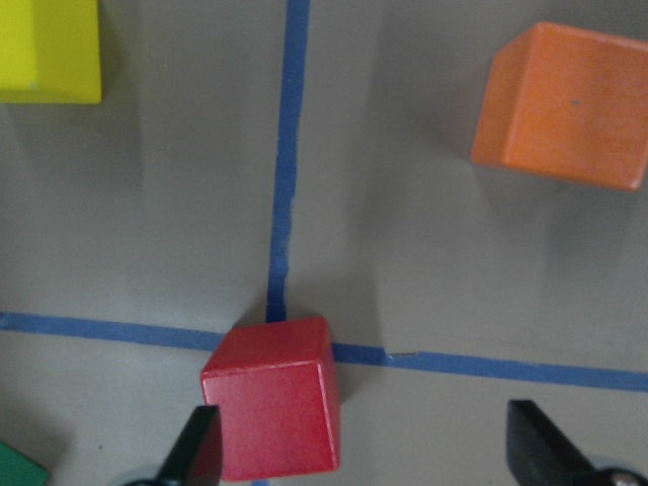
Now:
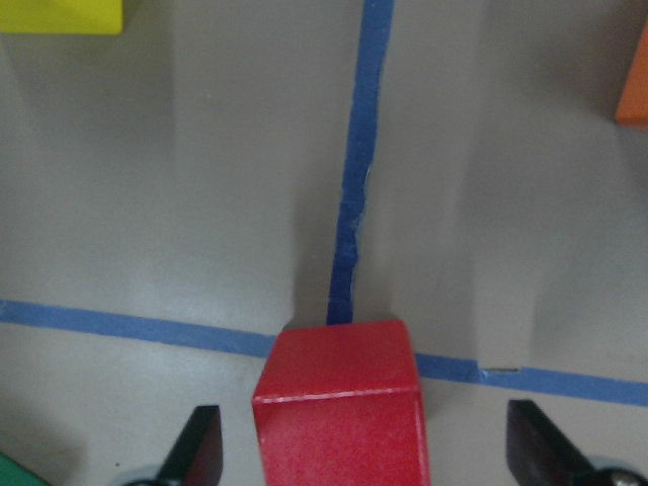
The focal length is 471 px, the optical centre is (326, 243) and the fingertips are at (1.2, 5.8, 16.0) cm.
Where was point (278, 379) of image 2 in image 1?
[221, 360]
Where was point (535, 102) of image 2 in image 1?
[411, 149]
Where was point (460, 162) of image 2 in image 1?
[359, 195]
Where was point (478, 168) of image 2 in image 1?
[373, 199]
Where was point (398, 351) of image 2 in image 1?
[313, 335]
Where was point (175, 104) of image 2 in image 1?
[143, 156]
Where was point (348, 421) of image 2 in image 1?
[271, 389]
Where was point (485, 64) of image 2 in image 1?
[372, 121]
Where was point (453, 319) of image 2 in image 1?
[363, 315]
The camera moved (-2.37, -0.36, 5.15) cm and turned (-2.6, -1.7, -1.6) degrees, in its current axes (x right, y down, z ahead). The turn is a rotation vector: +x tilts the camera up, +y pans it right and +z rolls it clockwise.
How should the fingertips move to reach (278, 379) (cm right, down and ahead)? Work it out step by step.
Same point in image 1: (221, 360)
Lens distortion: small
Corrected for the turn = (221, 360) rotated by (2.6, 1.7, 1.6) degrees = (234, 334)
Parallax in y = 334 - 379 = -45 px
Pixels from centre = 334 - 243 = 91 px
Depth = (focal length * move down - pixels from centre * move ahead) / parallax = (471 * (-0.36) - 91 * 5.15) / (-45) = (-169.56 - 468.65) / (-45) = -638.21 / (-45) = 14.2 cm
Right of the camera = (x - centre x) * depth / focal length = (278 - 326) * 14.2 / 471 = -1.4 cm
Down from the camera = (y - centre y) * depth / focal length = (379 - 243) * 14.2 / 471 = 4.1 cm
Offset = (right, down, depth) - fingertips = (-1.4, 4.1, 14.2) - (1.2, 5.8, 16.0) = (-2.6, -1.7, -1.8) cm
If I closed now, would that point be between the fingertips? no
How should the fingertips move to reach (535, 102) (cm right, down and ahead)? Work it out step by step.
Same point in image 1: (411, 149)
Lens distortion: small
Corrected for the turn = (411, 149) rotated by (2.6, 1.7, 1.6) degrees = (429, 129)
Parallax in x = 429 - 535 = -106 px
Pixels from centre = 429 - 326 = 103 px
Depth = (focal length * move right - pixels from centre * move ahead) / parallax = (471 * (-2.37) - 103 * 5.15) / (-106) = (-1116.27 - 530.45) / (-106) = -1646.72 / (-106) = 15.5 cm
Right of the camera = (x - centre x) * depth / focal length = (535 - 326) * 15.5 / 471 = 6.9 cm
Down from the camera = (y - centre y) * depth / focal length = (102 - 243) * 15.5 / 471 = -4.6 cm
Offset = (right, down, depth) - fingertips = (6.9, -4.6, 15.5) - (1.2, 5.8, 16.0) = (5.7, -10.4, -0.5) cm
If I closed now, would that point be between the fingertips? no
